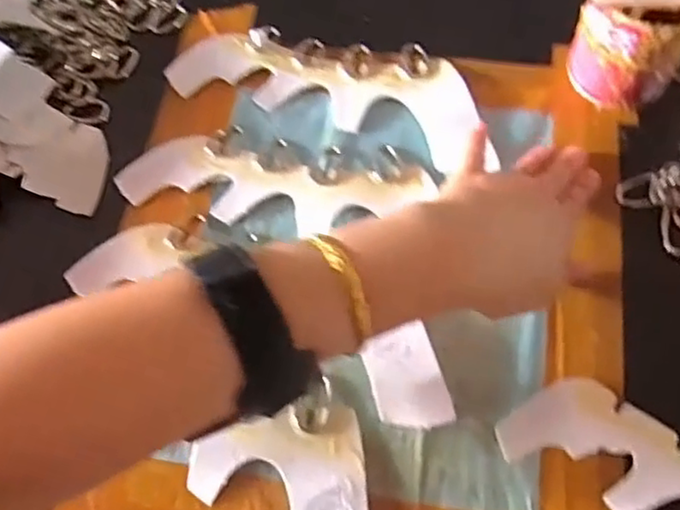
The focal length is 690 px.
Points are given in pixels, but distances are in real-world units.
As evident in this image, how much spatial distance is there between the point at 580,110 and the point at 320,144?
0.170 meters

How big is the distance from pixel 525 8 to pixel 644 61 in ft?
0.474

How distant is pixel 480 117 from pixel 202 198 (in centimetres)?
18.4

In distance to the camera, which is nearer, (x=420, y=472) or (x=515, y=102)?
(x=420, y=472)

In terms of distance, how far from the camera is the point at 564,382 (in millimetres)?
366

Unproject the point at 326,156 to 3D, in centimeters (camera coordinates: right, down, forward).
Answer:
(-0.8, -6.3, 43.7)

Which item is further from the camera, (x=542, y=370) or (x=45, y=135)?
(x=45, y=135)

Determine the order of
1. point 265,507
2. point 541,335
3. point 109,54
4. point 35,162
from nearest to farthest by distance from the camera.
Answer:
point 265,507
point 541,335
point 35,162
point 109,54

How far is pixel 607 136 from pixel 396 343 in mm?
200

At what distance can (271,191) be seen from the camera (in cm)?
42.3

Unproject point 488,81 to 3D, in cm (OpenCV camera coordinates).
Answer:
(9.9, -11.5, 45.6)

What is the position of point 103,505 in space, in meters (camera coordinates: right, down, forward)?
(-0.119, 0.126, 0.346)

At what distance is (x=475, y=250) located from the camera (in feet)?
0.971

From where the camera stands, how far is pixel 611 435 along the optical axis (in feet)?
1.151

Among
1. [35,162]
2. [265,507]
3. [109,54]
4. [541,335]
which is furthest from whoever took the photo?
[109,54]

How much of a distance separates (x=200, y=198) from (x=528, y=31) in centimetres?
29.1

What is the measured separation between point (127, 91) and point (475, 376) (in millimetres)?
300

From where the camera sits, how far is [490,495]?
1.123ft

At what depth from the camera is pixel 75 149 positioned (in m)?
0.440

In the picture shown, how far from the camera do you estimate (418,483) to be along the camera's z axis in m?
0.344

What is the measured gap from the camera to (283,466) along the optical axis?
0.345m

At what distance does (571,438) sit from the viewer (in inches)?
13.85
